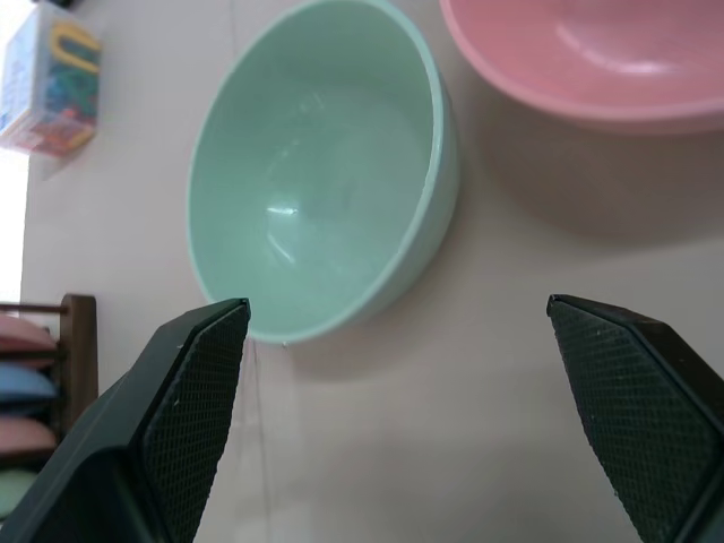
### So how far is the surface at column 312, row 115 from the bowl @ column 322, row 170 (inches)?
Approximately 1.0 inches

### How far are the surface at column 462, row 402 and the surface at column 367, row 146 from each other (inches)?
Approximately 4.7 inches

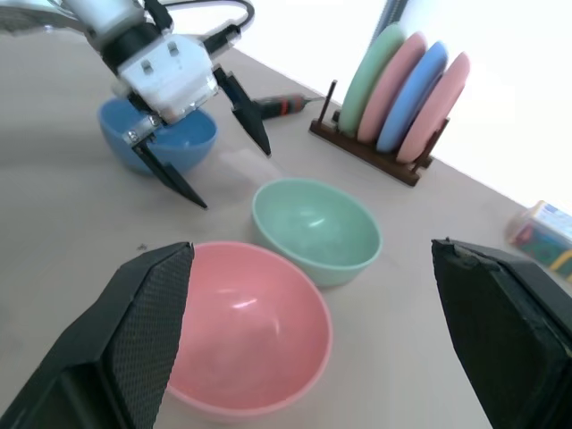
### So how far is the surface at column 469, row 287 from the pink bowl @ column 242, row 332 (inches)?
Approximately 9.0 inches

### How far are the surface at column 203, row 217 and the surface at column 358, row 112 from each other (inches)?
Approximately 12.9 inches

